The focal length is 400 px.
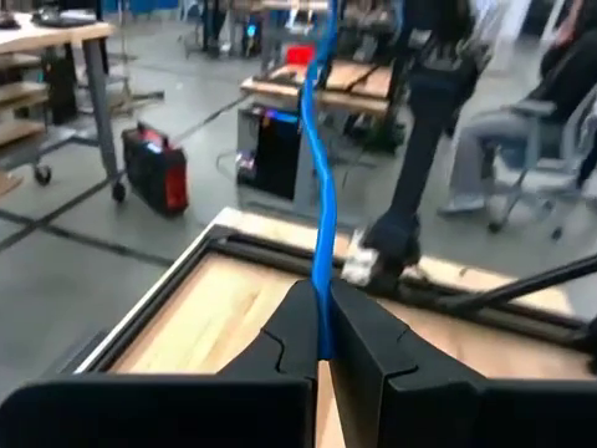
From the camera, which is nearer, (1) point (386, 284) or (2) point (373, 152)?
(1) point (386, 284)

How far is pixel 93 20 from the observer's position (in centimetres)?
187.0

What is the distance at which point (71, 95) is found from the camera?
338.2 cm

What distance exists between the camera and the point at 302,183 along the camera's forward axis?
249.0cm

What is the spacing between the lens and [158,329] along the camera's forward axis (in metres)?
0.651

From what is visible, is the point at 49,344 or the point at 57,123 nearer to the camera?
the point at 49,344

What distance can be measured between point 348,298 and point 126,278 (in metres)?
1.959

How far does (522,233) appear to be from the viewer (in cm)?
258.6

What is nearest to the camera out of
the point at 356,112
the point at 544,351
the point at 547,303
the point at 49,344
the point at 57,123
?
the point at 544,351

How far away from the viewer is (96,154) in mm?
2948

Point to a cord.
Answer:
(314, 148)

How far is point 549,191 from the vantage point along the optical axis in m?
3.186

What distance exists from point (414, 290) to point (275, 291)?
269 millimetres

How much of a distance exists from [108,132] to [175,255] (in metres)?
0.786

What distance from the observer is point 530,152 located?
2.395 m

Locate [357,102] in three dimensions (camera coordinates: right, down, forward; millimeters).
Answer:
(293, -607, 2036)

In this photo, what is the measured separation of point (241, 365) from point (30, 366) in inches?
67.59

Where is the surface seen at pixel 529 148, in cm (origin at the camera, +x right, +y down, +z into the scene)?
(133.5, -43.6, 238.9)
